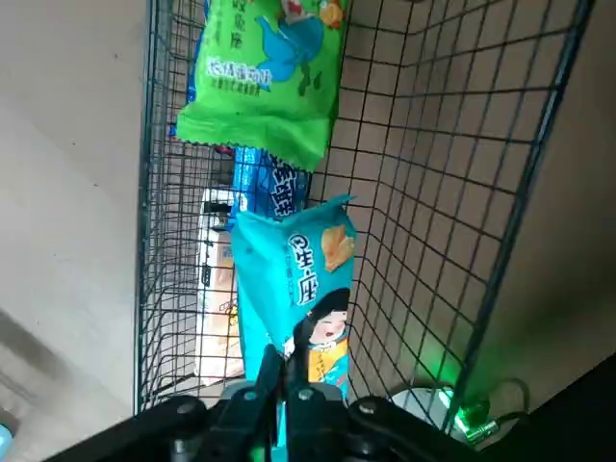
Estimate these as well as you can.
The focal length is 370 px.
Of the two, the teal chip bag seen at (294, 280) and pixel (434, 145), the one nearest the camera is the teal chip bag seen at (294, 280).
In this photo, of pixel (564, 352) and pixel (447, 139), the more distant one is pixel (564, 352).
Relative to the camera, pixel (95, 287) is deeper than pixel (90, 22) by 95 mm.
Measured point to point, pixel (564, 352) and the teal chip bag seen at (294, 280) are 784 mm apart.
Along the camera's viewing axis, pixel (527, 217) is 606 mm out.
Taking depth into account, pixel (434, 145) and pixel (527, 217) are 212 mm apart.
